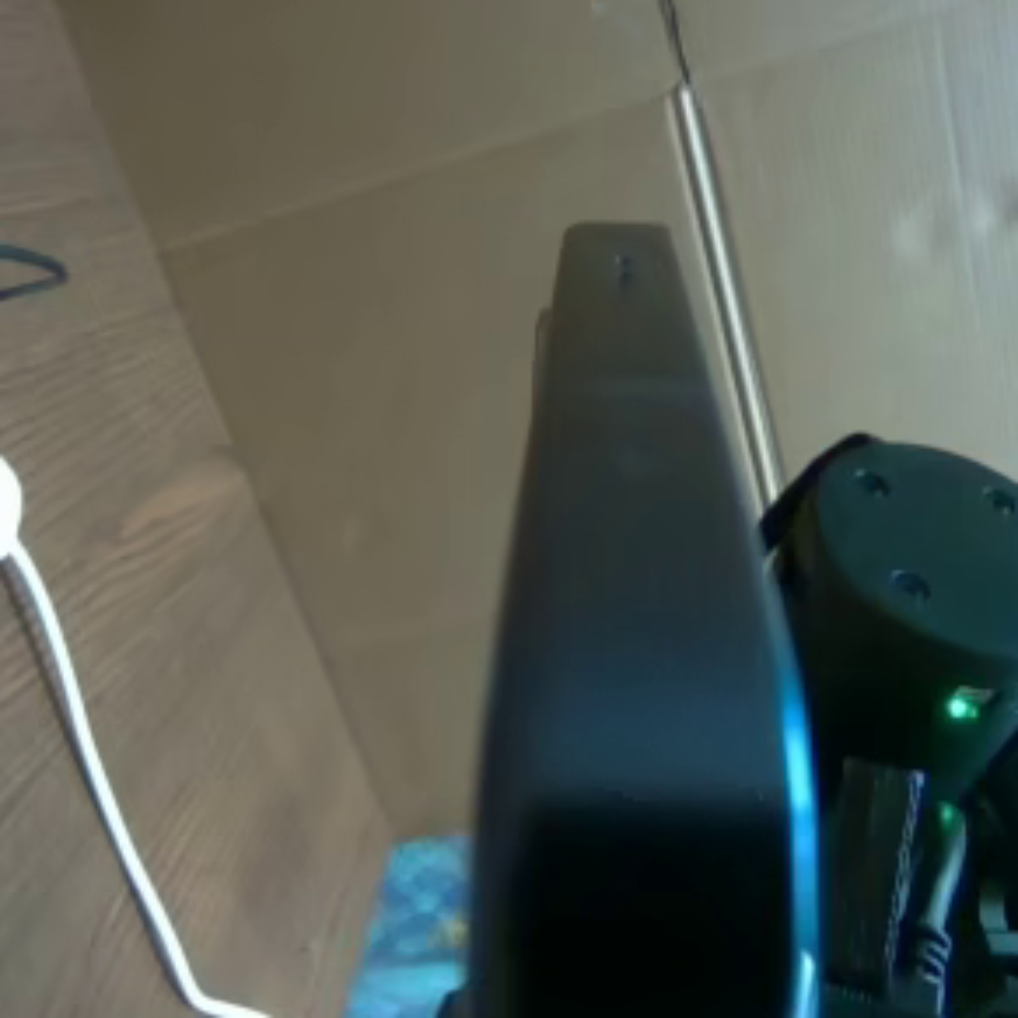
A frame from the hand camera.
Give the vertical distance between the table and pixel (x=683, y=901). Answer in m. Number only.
0.367
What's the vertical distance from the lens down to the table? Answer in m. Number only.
0.371
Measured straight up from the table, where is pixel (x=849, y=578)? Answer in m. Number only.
0.394
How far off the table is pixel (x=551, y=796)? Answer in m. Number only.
0.362
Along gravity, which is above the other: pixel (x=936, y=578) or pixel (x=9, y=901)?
pixel (x=936, y=578)
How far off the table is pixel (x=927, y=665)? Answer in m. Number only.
0.403
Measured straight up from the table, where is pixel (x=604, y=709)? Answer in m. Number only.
0.365
